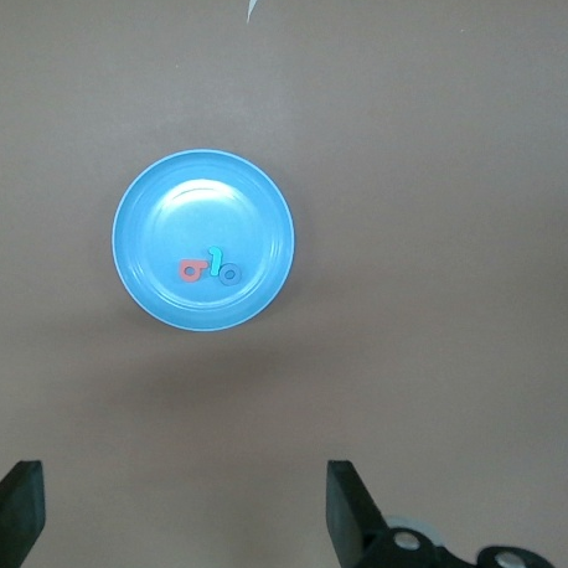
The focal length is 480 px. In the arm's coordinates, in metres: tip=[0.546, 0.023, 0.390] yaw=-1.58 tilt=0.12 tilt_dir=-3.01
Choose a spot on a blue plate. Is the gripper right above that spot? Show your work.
Blue plate: at (204, 225)
Where the gripper would land: (201, 272)
Error right in the picture ≈ 0.004 m
Error up in the picture ≈ 0.053 m
Picture right, in the arm's axes = (cos(yaw), sin(yaw)) = (cos(-1.58), sin(-1.58)) = (-0.009, -1.000)
Picture up, in the arm's axes = (-sin(yaw), cos(yaw)) = (1.000, -0.009)
Move = error right × picture right + error up × picture up = 0.004 × (-0.009, -1.000) + 0.053 × (1.000, -0.009) = (0.053, -0.004) m
Target = tip + move = (0.546, 0.023) + (0.053, -0.004) = (0.599, 0.019) m
Distance to move = √(0.053² + (-0.004)²) = 0.053 m
Lined up (within 0.02 m)? 0.053 ≥ 0.02, so no
